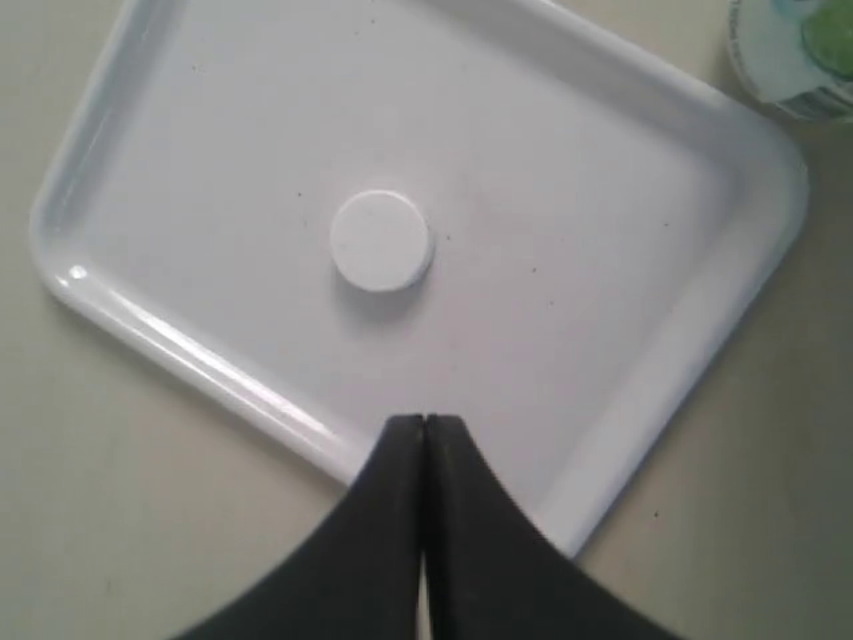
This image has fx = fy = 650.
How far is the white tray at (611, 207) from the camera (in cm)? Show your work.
Actual size ≈ 27.0 cm
Edge pixels: (103, 53), (697, 377)
Size in pixels = √((697 - 103)² + (377 - 53)²) = 677 px
Depth = focal length · actual size / size in pixels = 650 · 27.0 / 677 = 25.9 cm
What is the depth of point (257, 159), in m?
0.268
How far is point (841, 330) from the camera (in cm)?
23.6
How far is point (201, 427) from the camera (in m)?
0.281
